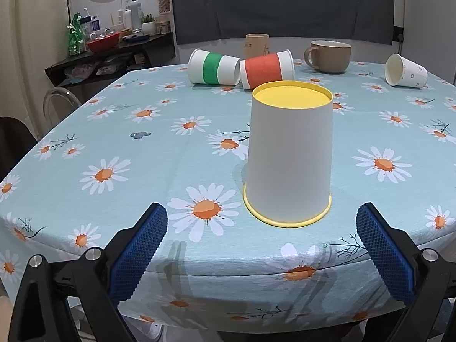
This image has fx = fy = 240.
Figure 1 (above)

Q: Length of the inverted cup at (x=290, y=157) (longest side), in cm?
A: 10.7 cm.
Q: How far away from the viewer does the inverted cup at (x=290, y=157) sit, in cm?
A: 14.3 cm.
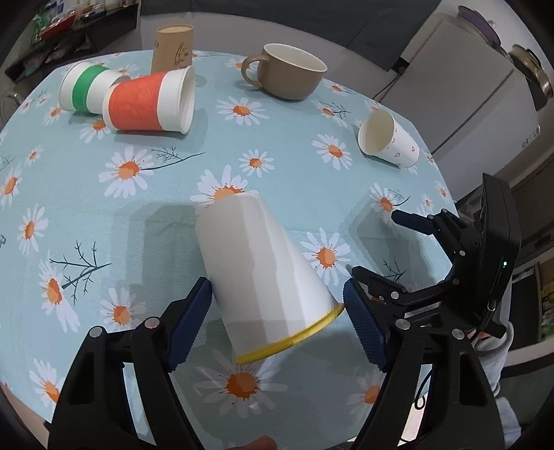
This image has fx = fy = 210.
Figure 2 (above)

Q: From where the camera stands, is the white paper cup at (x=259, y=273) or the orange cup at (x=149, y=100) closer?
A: The white paper cup.
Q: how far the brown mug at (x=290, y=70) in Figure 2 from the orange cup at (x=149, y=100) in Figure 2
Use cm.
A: 18.0 cm.
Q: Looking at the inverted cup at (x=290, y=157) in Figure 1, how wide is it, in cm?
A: 5.6 cm.
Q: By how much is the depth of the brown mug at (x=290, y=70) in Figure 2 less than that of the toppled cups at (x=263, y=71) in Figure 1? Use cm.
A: 16.2 cm.
